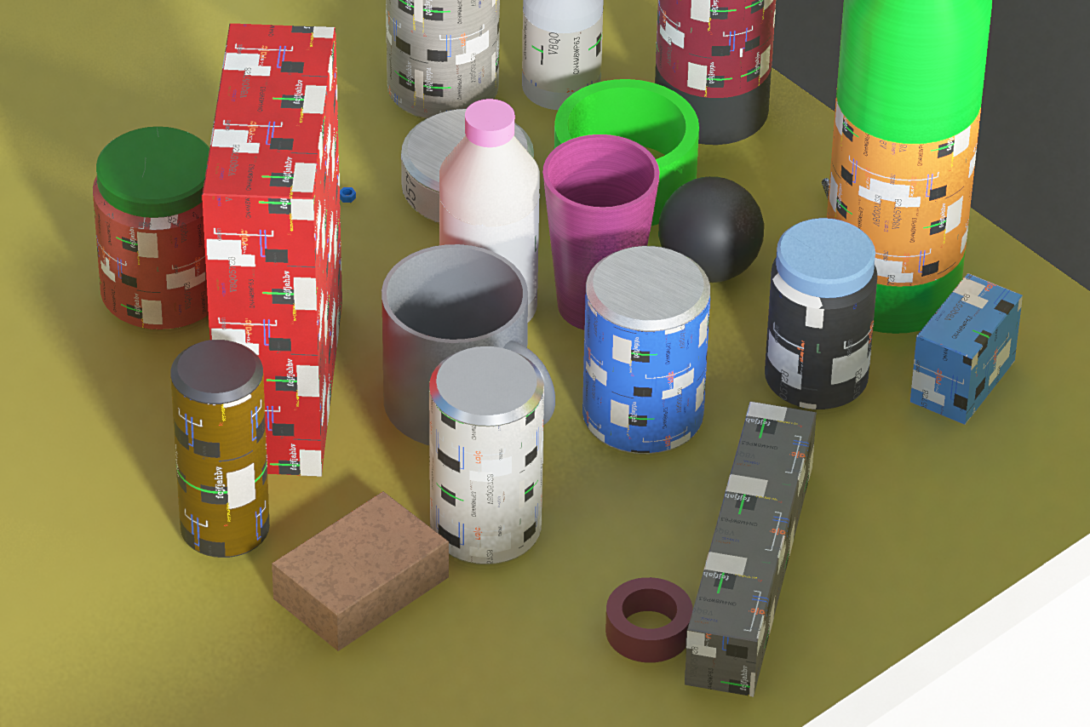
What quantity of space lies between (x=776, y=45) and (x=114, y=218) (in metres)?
1.330

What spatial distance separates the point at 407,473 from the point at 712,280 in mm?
246

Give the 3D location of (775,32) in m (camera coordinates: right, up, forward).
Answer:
(0.207, 0.297, 3.876)

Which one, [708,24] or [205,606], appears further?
[708,24]

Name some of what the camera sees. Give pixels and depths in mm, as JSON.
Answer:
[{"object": "ball", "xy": [713, 226], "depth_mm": 2685}]

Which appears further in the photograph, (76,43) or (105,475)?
(76,43)

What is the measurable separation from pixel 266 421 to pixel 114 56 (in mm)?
416

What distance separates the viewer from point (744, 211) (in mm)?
2694

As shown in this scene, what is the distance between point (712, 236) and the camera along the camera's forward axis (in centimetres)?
268.6

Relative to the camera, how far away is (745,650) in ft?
8.037

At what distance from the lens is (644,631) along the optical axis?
2.486m

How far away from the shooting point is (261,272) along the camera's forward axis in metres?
2.489

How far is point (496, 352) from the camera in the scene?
2.504 metres

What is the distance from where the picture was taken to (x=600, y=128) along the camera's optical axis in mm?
2816

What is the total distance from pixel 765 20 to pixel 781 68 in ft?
3.491

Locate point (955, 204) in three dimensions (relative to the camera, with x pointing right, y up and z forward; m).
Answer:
(0.251, 0.097, 2.643)

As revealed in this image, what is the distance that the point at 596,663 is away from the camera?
2492 millimetres
